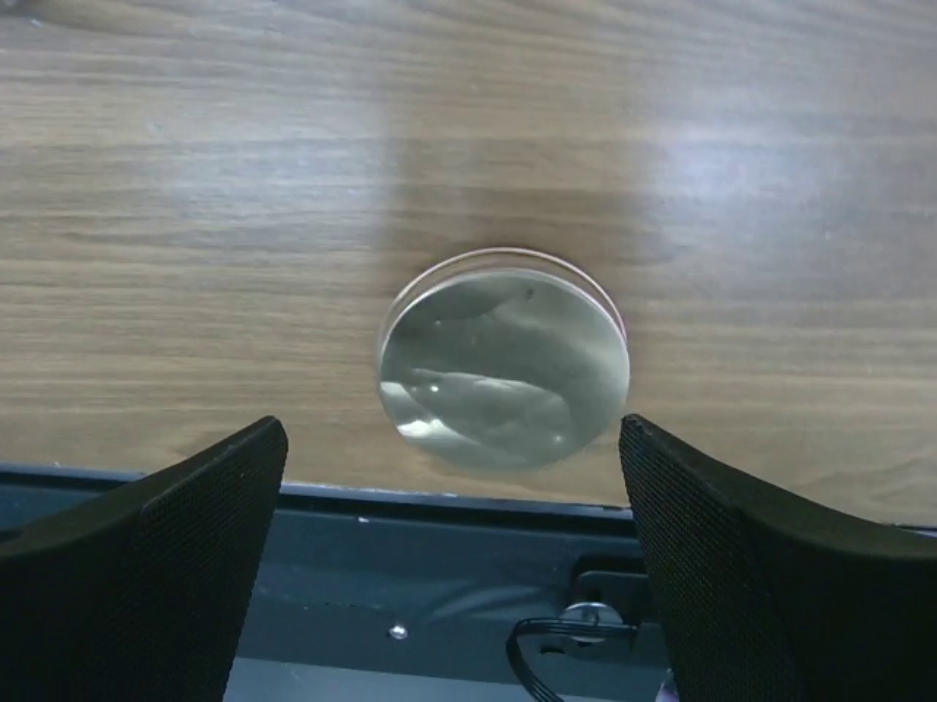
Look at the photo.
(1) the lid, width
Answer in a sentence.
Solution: Side to side, the width of the lid is about 8.0 cm.
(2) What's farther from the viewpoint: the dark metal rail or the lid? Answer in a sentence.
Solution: Of the pair the dark metal rail and the lid, the one farther out is the dark metal rail.
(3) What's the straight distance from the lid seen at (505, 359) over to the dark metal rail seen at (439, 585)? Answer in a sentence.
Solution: The straight-line distance between the lid and the dark metal rail is 14.5 cm.
